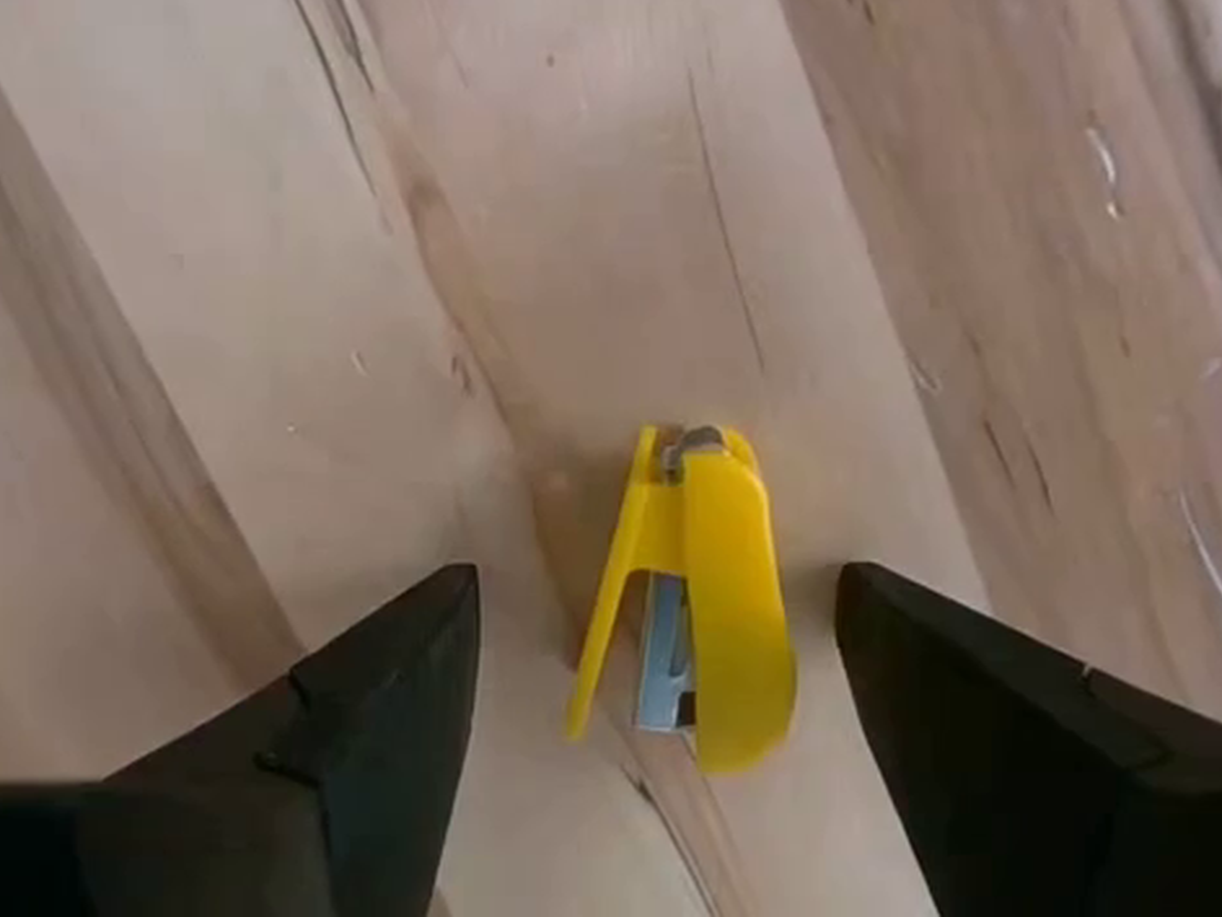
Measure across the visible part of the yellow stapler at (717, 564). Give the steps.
True size ≈ 3.7 cm
Edge pixels: (674, 729), (750, 444)
Size in pixels = sqrt((750 - 674)^2 + (729 - 444)^2) = 295 px
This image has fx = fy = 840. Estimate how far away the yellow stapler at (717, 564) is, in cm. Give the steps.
Distance = focal length * true size / size in pixels = 840 * 3.7 / 295 = 10.5 cm
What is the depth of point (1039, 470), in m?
0.104
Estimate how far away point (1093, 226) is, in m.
0.097
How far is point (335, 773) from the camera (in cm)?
6.0
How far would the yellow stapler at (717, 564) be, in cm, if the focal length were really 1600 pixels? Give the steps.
Distance = focal length * true size / size in pixels = 1600 * 3.7 / 295 = 20.1 cm
